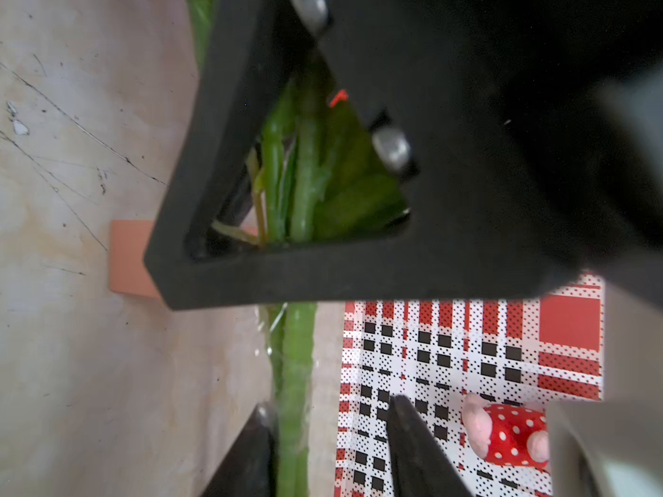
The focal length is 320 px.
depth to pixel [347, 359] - 0.617 metres.
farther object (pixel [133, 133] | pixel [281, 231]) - Pixel [133, 133].
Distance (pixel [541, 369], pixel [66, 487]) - 0.546 metres.
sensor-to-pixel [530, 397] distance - 0.474 metres.
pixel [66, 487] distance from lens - 0.198 metres.
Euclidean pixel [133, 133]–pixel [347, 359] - 0.509 metres.
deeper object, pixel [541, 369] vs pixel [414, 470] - Pixel [541, 369].
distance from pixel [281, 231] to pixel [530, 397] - 0.547 metres.
